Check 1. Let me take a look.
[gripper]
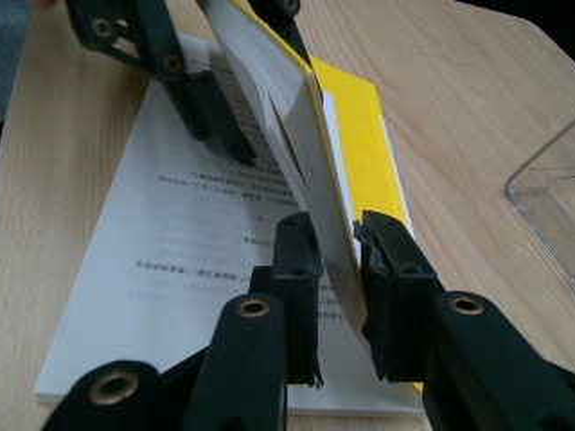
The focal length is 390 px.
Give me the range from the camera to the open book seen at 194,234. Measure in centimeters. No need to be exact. 18 centimeters.
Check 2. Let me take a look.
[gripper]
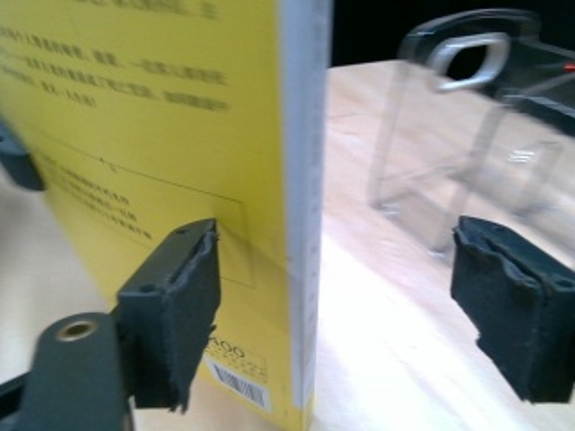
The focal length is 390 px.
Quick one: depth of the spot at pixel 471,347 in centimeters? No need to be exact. 23 centimeters.
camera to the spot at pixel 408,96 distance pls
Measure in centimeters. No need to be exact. 28 centimeters.
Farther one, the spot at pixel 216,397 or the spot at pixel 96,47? The spot at pixel 216,397.
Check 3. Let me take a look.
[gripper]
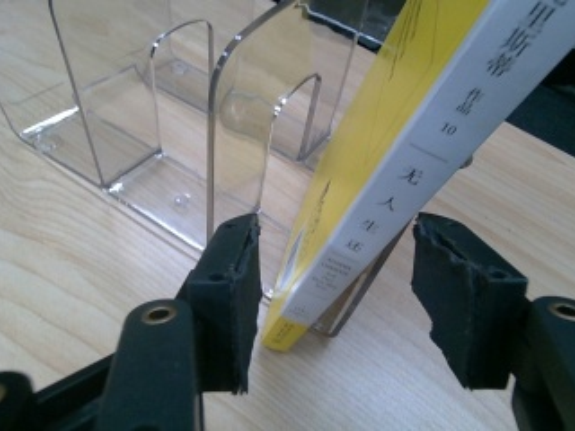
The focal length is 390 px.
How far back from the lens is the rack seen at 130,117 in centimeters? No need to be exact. 23 centimeters.
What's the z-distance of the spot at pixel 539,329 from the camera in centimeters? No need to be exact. 6 centimeters.
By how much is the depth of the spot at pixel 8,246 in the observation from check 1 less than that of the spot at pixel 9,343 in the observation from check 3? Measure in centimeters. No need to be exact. 3 centimeters.
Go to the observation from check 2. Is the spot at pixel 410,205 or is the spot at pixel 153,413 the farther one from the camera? The spot at pixel 410,205.
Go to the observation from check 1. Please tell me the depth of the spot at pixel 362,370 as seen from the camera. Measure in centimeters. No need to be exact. 16 centimeters.
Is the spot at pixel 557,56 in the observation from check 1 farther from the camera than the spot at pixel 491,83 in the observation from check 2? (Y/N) Y.
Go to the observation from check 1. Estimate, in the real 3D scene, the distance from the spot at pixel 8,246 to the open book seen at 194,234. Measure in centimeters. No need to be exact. 7 centimeters.
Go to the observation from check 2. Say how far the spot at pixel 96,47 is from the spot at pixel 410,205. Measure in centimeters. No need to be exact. 29 centimeters.
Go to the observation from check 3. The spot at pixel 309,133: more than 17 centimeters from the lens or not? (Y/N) Y.
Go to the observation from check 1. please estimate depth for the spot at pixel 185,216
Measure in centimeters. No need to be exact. 18 centimeters.
